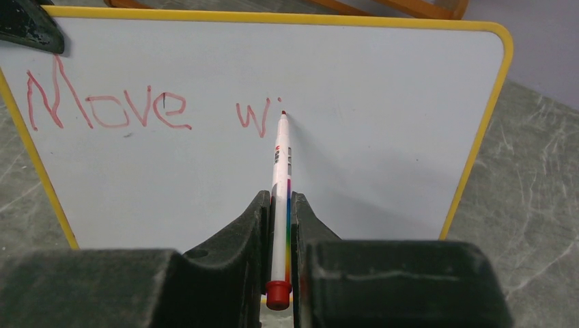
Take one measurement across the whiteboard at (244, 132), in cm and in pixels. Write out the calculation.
Real size: about 34.9 cm
Edges: (16, 125), (480, 140)
Size in the image = sqrt((480 - 16)^2 + (140 - 125)^2) = 464 px
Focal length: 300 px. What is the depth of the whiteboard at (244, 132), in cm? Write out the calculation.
Distance from the camera = focal length * real size / size in the image = 300 * 34.9 / 464 = 22.6 cm
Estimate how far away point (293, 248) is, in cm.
10.4
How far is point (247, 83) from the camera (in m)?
0.204
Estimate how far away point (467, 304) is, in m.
0.031
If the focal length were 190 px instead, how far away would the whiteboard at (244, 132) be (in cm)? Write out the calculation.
Distance from the camera = focal length * real size / size in the image = 190 * 34.9 / 464 = 14.3 cm
